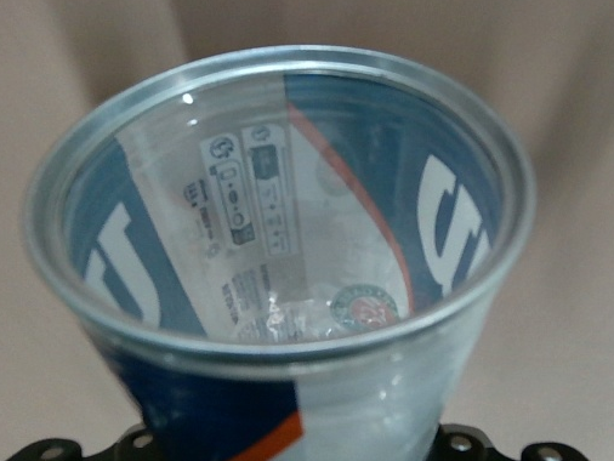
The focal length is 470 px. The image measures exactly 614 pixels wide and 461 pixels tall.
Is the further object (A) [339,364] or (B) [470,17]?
(B) [470,17]

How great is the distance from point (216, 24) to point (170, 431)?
0.300ft

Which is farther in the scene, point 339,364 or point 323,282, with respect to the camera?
point 323,282

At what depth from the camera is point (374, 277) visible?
163 millimetres

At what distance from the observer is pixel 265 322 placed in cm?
17.7

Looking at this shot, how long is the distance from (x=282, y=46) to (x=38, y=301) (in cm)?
12.7

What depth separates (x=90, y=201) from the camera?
12.2 centimetres

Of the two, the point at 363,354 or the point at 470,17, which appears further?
the point at 470,17

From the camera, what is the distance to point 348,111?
135 mm

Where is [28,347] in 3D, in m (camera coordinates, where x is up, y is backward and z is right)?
(-0.046, -0.192, -0.110)

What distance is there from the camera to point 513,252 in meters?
0.141

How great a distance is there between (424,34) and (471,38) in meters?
0.011

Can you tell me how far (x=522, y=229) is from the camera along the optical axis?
0.455 ft

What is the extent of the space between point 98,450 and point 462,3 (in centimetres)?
26.8

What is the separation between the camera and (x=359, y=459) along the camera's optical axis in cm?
9.0

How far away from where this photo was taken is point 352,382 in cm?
7.5

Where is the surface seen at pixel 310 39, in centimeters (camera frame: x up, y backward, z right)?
(4.8, -11.7, 0.1)

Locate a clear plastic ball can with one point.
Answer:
(277, 242)
